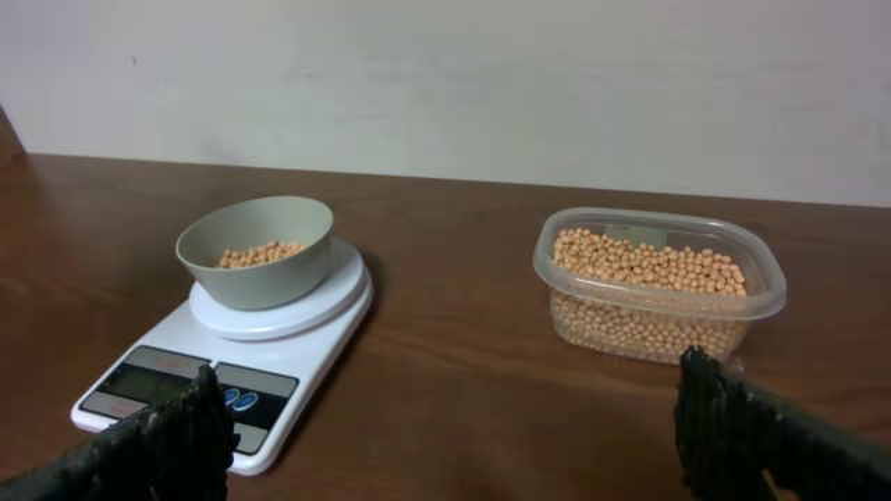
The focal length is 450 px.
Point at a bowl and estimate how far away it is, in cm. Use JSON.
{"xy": [276, 217], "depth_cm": 40.9}
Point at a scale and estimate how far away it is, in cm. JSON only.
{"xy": [270, 348], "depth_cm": 32.9}
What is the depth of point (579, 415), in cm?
29.4
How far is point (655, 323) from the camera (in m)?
0.304
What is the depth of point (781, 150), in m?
0.517
